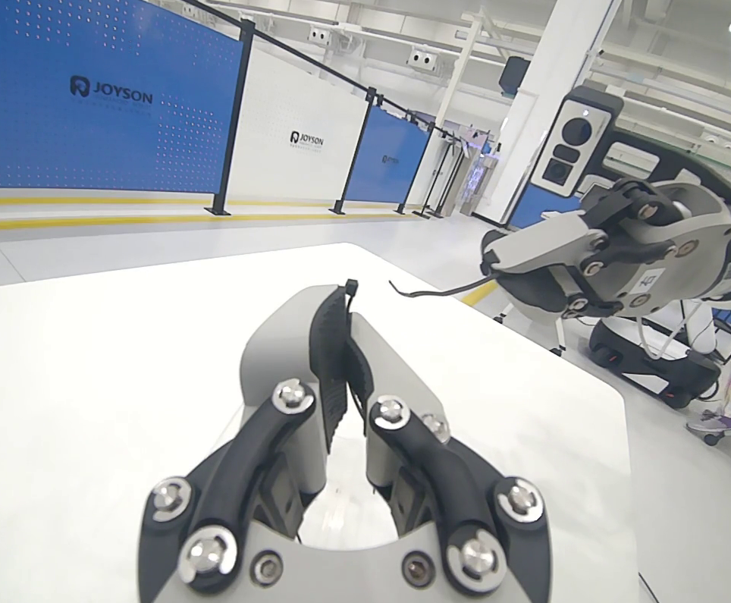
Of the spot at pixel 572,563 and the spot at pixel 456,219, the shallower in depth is the spot at pixel 572,563.
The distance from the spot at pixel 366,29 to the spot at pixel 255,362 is 19.7 feet.
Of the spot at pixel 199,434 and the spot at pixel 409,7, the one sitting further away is the spot at pixel 409,7.
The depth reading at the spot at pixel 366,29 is 16.0 feet.
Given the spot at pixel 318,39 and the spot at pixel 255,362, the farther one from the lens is the spot at pixel 318,39.
